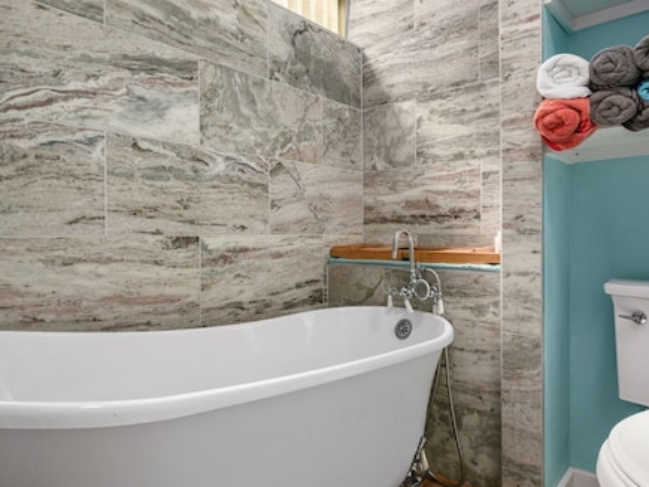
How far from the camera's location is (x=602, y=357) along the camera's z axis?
63.8 inches

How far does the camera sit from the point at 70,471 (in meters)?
0.76

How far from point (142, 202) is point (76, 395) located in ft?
2.24

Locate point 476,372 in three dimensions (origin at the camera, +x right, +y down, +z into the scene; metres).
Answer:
(0.60, 0.51, 1.69)

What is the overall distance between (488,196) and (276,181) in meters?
0.98

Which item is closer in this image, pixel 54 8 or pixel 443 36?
pixel 54 8

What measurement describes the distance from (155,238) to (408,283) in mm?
1035

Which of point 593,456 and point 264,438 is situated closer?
point 264,438

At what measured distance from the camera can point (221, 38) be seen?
1865mm

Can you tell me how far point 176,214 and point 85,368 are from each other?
64 cm

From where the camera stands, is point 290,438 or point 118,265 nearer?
point 290,438

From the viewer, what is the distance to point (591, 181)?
1.64 m

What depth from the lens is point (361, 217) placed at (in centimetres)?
247

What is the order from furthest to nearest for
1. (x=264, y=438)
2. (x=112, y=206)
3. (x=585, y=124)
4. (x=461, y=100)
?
(x=461, y=100)
(x=112, y=206)
(x=585, y=124)
(x=264, y=438)

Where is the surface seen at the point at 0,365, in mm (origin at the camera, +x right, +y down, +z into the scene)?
(-866, 326, 1228)

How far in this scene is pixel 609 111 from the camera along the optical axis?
1216 mm

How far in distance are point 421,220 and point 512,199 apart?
28.2 inches

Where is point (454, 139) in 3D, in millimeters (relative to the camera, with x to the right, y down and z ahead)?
(628, -499, 2055)

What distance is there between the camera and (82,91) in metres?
1.52

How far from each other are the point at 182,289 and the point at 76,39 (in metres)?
0.95

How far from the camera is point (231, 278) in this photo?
1916 millimetres

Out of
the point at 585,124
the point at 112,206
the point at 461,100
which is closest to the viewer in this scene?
the point at 585,124

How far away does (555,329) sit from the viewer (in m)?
1.57
